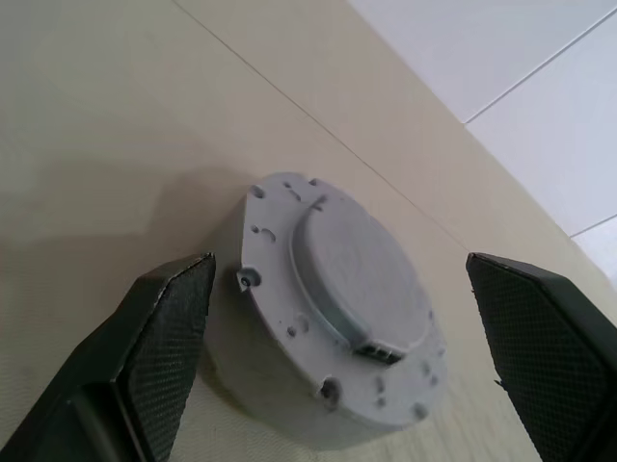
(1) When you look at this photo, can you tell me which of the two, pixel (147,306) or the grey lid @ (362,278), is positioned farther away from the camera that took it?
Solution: the grey lid @ (362,278)
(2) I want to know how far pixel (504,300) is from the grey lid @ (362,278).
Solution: about 4.7 centimeters
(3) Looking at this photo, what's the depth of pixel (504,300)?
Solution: about 8.2 centimeters
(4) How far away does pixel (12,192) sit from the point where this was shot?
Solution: about 10.9 centimeters
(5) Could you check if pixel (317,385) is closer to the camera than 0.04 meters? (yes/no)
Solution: no
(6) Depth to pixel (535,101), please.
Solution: about 59.3 centimeters
